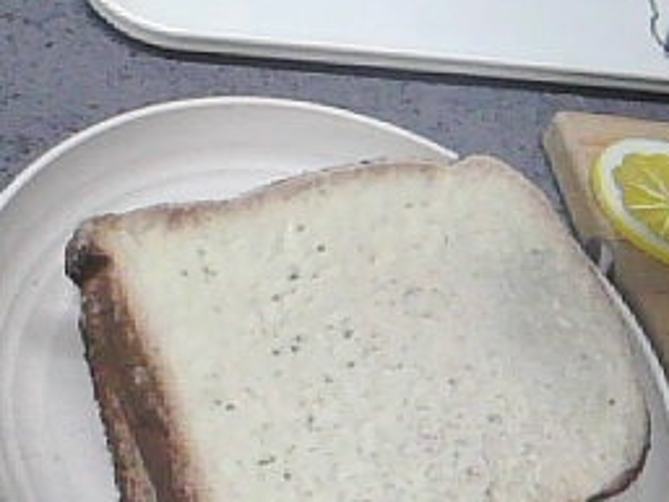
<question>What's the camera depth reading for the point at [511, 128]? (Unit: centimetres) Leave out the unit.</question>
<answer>47.6</answer>
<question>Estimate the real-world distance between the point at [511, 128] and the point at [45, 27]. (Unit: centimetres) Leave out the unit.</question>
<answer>17.4</answer>
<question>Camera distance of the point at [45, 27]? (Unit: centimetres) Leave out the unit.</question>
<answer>43.0</answer>
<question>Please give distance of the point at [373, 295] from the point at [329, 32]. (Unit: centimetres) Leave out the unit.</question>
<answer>16.8</answer>
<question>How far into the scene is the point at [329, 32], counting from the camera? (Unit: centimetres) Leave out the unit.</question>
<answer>48.0</answer>
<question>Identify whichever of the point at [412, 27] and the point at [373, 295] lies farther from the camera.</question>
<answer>point at [412, 27]</answer>
